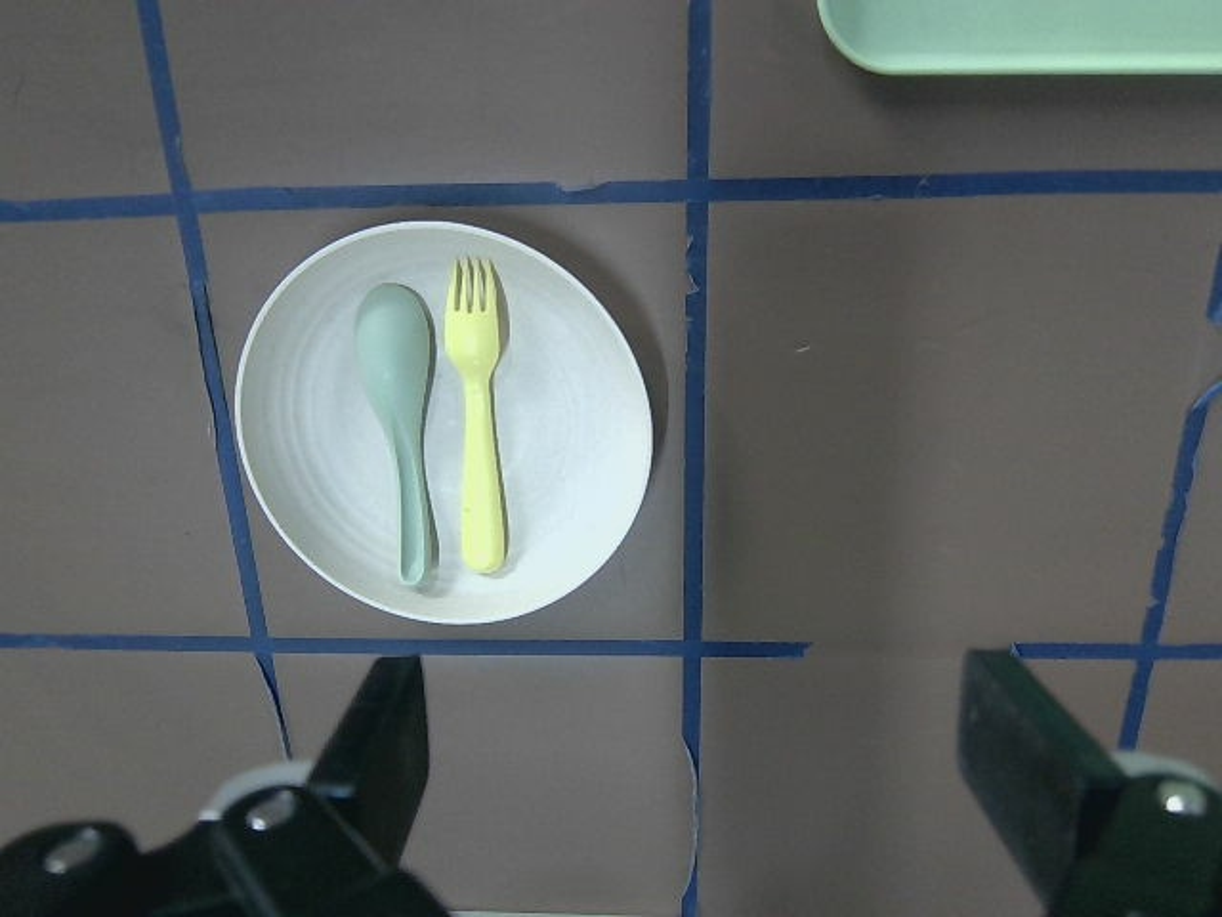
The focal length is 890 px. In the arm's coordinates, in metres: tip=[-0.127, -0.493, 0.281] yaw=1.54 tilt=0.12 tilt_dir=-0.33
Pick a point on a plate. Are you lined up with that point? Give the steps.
Plate: pixel (575, 428)
Where the gripper would land: (684, 350)
Gap right in the picture ≈ -0.054 m
Gap up in the picture ≈ -0.040 m
Picture right, in the arm's axes = (cos(yaw), sin(yaw)) = (cos(1.54), sin(1.54)) = (0.031, 1.000)
Picture up, in the arm's axes = (-sin(yaw), cos(yaw)) = (-1.000, 0.031)
Move = gap right × picture right + gap up × picture up = -0.054 × (0.031, 1.000) + (-0.040) × (-1.000, 0.031) = (0.038, -0.055) m
Goal = tip + move = (-0.127, -0.493) + (0.038, -0.055) = (-0.089, -0.548) m
Distance to move = √(0.038² + (-0.055)²) = 0.067 m
Lined up (within 0.02 m)? 0.067 ≥ 0.02, so no
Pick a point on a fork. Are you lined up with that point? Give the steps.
Fork: pixel (472, 306)
Where the gripper would land: (684, 350)
Gap right in the picture ≈ -0.098 m
Gap up in the picture ≈ 0.023 m
Picture right, in the arm's axes = (cos(yaw), sin(yaw)) = (cos(1.54), sin(1.54)) = (0.031, 1.000)
Picture up, in the arm's axes = (-sin(yaw), cos(yaw)) = (-1.000, 0.031)
Move = gap right × picture right + gap up × picture up = -0.098 × (0.031, 1.000) + 0.023 × (-1.000, 0.031) = (-0.026, -0.097) m
Goal = tip + move = (-0.127, -0.493) + (-0.026, -0.097) = (-0.153, -0.590) m
Distance to move = √((-0.026)² + (-0.097)²) = 0.100 m
Lined up (within 0.02 m)? 0.100 ≥ 0.02, so no
